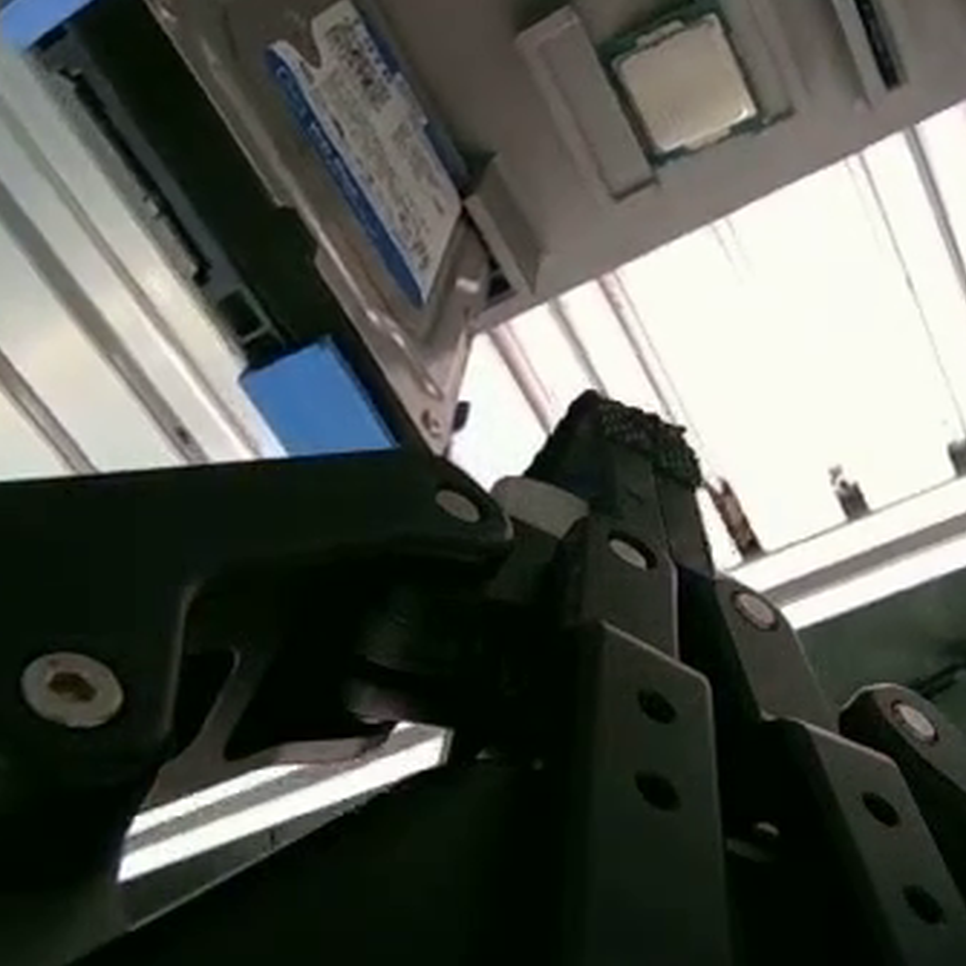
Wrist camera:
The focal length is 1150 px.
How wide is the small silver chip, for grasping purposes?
About 30 mm, judging by the image.

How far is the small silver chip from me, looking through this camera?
Estimated at 315 mm.

